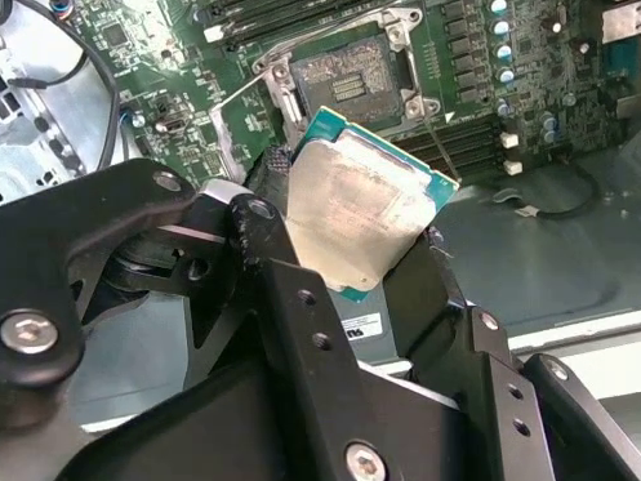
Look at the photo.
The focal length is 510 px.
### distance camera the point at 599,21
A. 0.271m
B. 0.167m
A.

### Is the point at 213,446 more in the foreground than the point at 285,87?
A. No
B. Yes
B.

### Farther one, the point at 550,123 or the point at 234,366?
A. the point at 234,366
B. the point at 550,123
B.

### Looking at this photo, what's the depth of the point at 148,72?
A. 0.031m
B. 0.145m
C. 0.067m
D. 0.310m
D.

